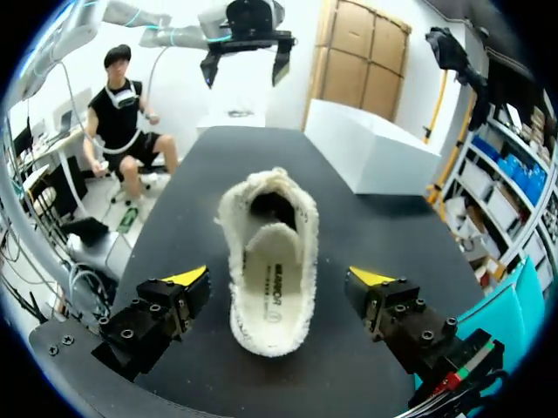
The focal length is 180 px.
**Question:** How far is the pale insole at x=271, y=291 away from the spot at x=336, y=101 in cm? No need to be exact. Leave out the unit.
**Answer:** 142

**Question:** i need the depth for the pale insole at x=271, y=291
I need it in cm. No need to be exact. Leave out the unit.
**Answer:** 17

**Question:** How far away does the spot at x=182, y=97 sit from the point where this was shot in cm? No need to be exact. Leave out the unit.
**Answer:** 122

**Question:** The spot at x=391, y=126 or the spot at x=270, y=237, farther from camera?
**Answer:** spot at x=391, y=126

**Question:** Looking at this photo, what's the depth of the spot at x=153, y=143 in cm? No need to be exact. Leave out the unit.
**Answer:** 102

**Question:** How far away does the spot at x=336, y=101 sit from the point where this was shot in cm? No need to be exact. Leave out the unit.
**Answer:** 119

